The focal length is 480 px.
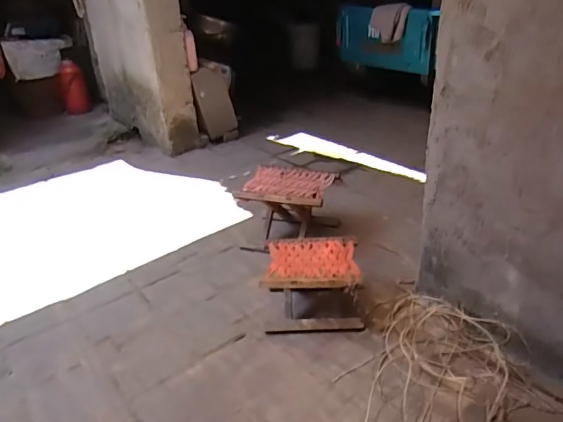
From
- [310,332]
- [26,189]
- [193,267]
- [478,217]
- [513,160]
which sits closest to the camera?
[513,160]

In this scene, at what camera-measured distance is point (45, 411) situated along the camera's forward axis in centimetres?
117.6

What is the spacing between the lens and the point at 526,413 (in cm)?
112.6

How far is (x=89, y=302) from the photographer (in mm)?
1574

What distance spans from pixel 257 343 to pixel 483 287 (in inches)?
25.14

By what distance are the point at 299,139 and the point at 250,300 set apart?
4.916 ft

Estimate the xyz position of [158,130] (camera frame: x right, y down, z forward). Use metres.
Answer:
(-0.696, -0.455, 2.713)

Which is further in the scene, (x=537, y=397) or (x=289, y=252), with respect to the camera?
(x=289, y=252)

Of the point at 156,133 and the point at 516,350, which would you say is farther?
the point at 156,133

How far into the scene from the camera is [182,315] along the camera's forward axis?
1493 millimetres

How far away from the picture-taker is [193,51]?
8.682 ft

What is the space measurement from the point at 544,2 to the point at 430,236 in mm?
659

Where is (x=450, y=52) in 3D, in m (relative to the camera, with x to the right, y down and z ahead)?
(0.389, -0.366, 1.093)

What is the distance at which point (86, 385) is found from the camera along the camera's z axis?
1.255 meters

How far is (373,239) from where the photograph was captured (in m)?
1.848

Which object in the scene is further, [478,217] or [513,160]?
[478,217]

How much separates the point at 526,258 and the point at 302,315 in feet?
2.100

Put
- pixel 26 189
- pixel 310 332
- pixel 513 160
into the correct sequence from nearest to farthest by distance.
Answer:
pixel 513 160, pixel 310 332, pixel 26 189

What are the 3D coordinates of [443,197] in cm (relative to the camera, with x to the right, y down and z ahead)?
(43.1, -3.6, 126.7)

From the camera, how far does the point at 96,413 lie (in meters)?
1.162

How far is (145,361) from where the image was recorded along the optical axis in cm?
131.5

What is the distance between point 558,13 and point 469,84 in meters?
0.227

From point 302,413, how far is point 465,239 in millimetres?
612
